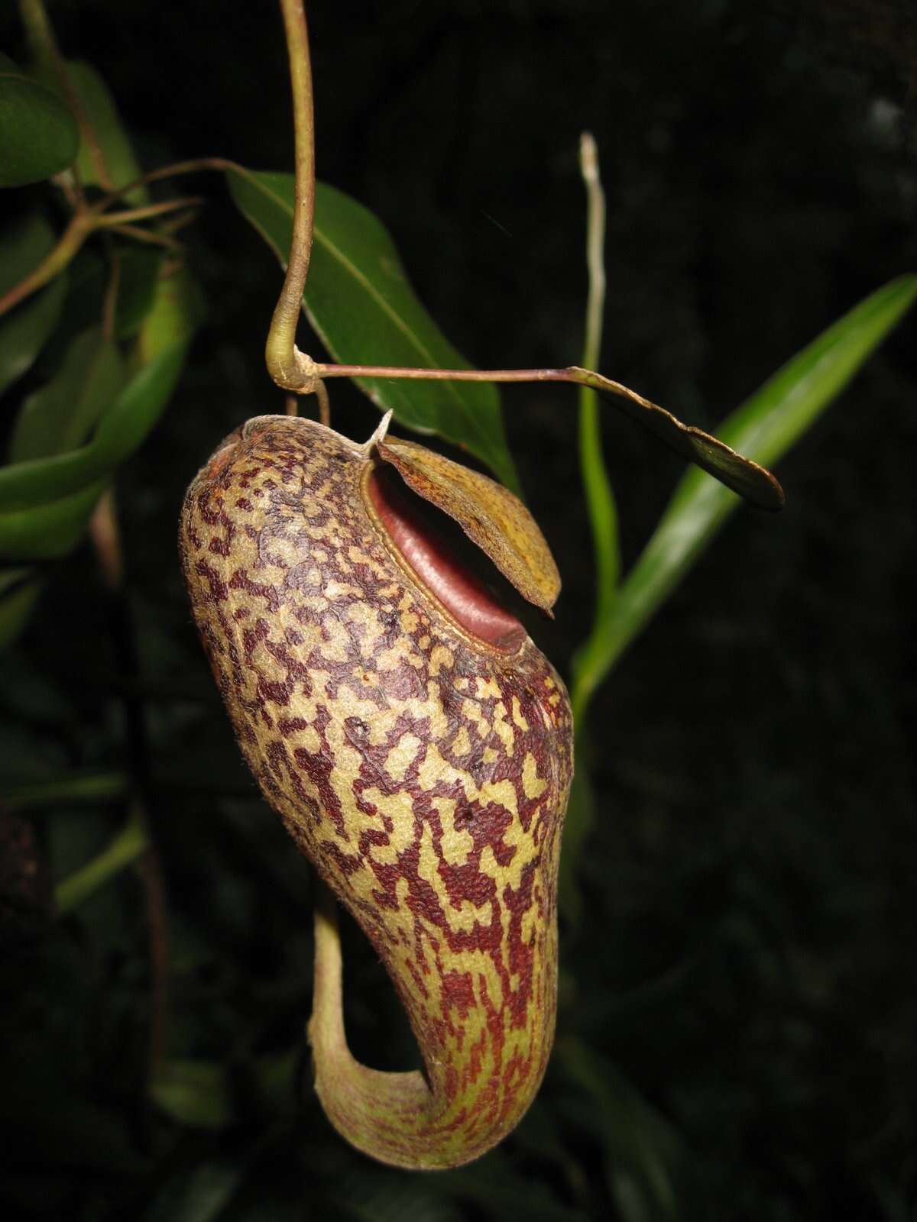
Operator: Determine whether the green leaf @ 376,315 is located at a distance greater than 0.59 m from the camera. (yes/no)
Robot: no
Operator: Please compute the straight-line distance between the mottled red and yellow pitcher @ 395,758 and the green leaf @ 376,315.
Robot: 0.099 m
Operator: What's the range from the camera to the mottled red and yellow pitcher?
Robot: 0.200 m
Operator: Camera distance of the surface at 327,1005?
Robot: 0.235 m
Operator: Give me the range from the camera to the surface at 336,564.
Robot: 0.203 m
